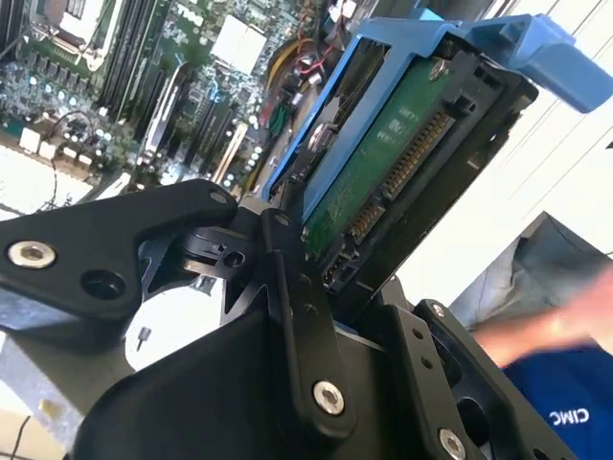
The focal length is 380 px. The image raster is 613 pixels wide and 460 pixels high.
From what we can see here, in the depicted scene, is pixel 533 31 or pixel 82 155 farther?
pixel 82 155

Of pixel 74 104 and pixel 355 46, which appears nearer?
pixel 355 46

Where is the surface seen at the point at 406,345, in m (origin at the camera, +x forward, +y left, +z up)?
(0.091, -0.025, -0.028)

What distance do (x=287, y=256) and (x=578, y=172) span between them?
0.56 metres

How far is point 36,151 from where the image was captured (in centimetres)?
42.6

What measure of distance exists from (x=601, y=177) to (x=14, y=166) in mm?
787

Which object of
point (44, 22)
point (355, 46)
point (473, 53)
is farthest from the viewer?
point (44, 22)

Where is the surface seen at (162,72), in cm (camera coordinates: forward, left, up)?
(40.7, 15.4, 16.8)

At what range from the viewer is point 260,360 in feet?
0.25

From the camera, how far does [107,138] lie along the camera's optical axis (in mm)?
441

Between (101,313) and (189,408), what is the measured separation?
2.2 cm

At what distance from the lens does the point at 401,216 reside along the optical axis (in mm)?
103

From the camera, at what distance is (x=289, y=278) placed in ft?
0.29

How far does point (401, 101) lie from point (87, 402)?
10.4 centimetres

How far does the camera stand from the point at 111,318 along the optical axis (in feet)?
0.21

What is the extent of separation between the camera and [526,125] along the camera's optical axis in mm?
469

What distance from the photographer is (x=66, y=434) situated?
61mm

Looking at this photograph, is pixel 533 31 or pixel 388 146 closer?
pixel 533 31

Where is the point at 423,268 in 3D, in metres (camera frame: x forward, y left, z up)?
(0.584, -0.183, -0.063)

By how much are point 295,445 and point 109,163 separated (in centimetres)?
47.8

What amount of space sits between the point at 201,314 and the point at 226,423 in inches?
23.12

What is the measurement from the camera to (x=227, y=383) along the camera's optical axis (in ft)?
0.22

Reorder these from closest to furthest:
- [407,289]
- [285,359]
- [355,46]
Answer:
[285,359]
[355,46]
[407,289]
